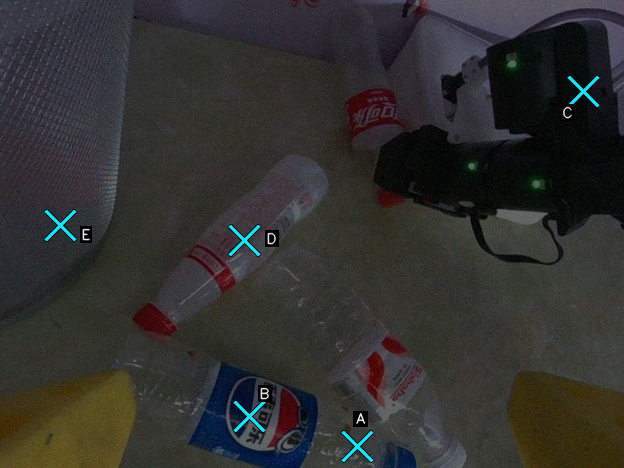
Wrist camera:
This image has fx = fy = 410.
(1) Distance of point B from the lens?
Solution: 266 millimeters
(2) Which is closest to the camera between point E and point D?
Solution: Point E
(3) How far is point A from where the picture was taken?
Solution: 286 millimeters
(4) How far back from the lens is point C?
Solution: 249 millimeters
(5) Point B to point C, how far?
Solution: 296 millimeters
